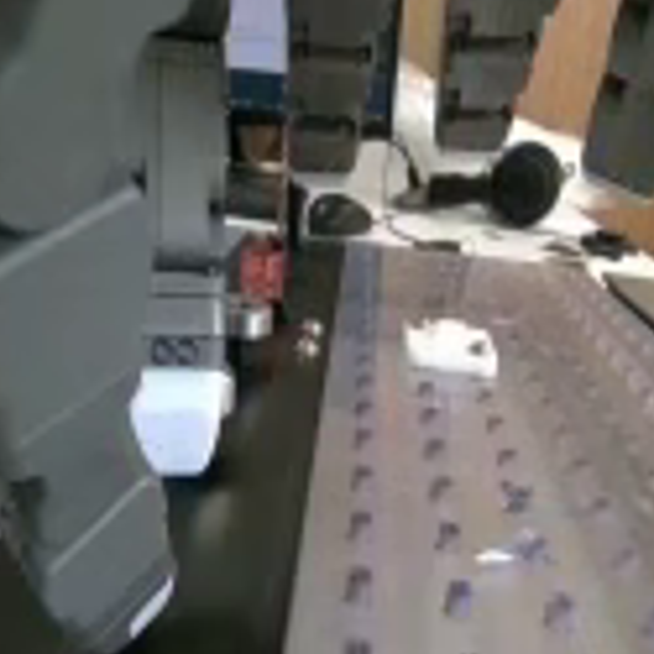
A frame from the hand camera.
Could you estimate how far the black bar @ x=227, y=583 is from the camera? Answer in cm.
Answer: Around 15.8 cm.
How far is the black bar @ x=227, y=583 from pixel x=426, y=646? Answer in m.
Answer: I'd say 0.046 m.
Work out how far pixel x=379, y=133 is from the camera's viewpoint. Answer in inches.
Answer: Close to 44.7 in.
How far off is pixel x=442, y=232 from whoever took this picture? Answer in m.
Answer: Roughly 1.024 m.
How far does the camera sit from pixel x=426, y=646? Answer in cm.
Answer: The camera is 15.8 cm from pixel x=426, y=646.
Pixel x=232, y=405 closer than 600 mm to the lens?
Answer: yes
